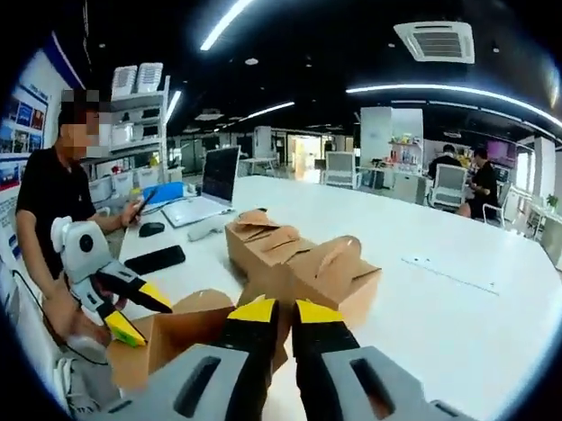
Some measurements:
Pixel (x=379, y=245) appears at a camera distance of 0.449 metres.
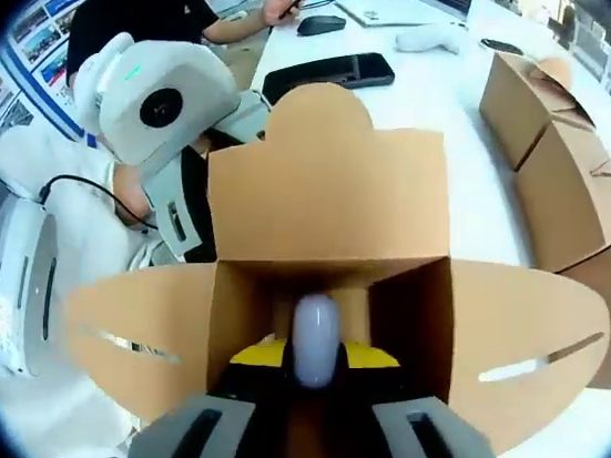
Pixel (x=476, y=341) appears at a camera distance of 0.057 metres.
